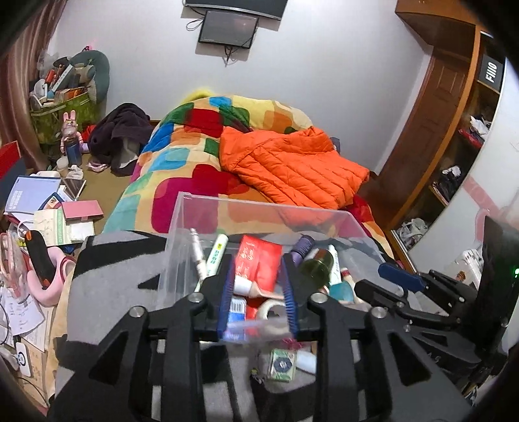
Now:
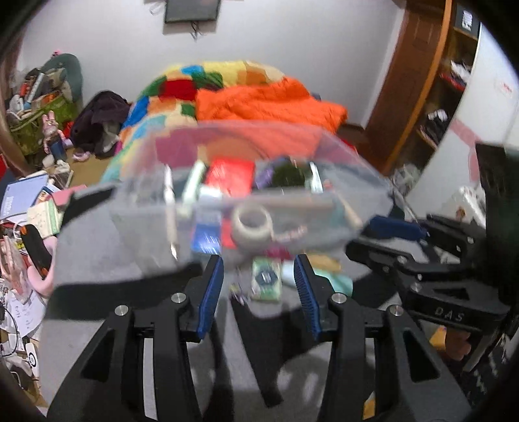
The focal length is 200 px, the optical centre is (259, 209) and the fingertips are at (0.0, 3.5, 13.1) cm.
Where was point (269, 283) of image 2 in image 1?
[285, 369]
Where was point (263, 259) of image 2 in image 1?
[281, 350]
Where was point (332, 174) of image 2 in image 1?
[348, 255]
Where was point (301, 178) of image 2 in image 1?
[323, 273]
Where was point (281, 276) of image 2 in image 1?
[295, 363]
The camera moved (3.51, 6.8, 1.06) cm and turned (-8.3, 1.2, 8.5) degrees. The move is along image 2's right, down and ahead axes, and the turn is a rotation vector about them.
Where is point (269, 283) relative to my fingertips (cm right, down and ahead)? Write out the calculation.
Same point in image 1: (285, 369)
Lens distortion: too large to triangulate
Estimated depth ≈ 16.1 cm
Right of the camera ≈ 0.9 cm
Down from the camera ≈ 6.3 cm
Offset = (right, down, depth) − fingertips = (0.9, 6.3, 16.1) − (0.0, 3.5, 13.1) = (0.9, 2.8, 3.0) cm
If I closed now, would that point be between the fingertips? no
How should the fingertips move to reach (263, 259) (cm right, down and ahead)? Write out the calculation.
Same point in image 1: (281, 350)
Lens distortion: too large to triangulate
Estimated depth ≈ 17.6 cm
Right of the camera = (x − centre x) × depth ÷ focal length = (263 − 259) × 17.6 ÷ 200 = 0.4 cm
Down from the camera = (y − centre y) × depth ÷ focal length = (259 − 209) × 17.6 ÷ 200 = 4.4 cm
Offset = (right, down, depth) − fingertips = (0.4, 4.4, 17.6) − (0.0, 3.5, 13.1) = (0.4, 0.9, 4.5) cm
If I closed now, would that point be between the fingertips? no
